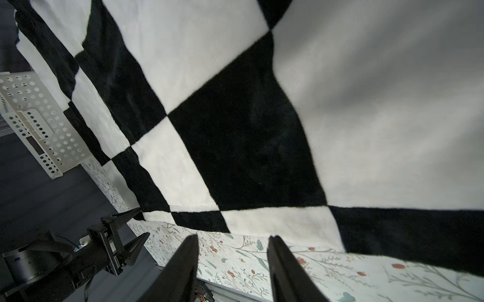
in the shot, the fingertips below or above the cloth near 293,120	below
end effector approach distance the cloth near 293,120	7 cm
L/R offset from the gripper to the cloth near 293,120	right: 4 cm
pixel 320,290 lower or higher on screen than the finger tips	lower
